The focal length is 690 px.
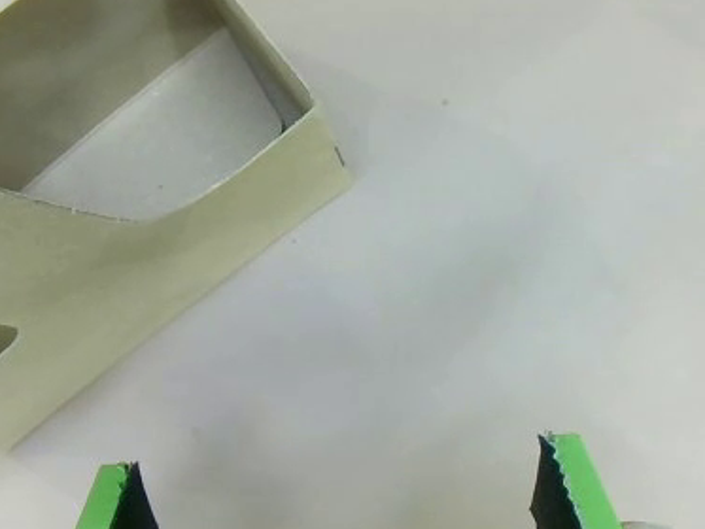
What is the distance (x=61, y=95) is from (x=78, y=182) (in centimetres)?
4.5

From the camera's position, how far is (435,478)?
23.2 cm

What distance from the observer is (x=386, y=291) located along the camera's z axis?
0.241m

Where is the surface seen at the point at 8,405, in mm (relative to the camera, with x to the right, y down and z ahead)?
(-119, 48, 213)

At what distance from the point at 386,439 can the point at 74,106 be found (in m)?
0.166

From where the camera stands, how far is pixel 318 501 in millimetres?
236

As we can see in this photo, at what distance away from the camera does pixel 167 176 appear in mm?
254

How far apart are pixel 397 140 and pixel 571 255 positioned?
0.246ft

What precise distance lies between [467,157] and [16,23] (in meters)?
0.158

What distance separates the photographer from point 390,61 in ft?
0.819

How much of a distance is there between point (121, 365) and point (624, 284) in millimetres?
188

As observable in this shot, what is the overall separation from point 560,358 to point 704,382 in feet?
0.185

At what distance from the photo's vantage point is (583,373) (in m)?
0.230

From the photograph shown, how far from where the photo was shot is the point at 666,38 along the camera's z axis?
239 mm

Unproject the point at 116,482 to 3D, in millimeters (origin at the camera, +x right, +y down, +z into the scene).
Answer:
(-48, 44, 129)

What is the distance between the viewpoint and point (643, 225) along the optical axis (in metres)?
0.233

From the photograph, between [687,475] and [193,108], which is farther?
[193,108]

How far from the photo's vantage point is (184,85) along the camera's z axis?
0.257 m

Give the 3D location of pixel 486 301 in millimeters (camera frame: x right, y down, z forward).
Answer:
(47, 13, 237)
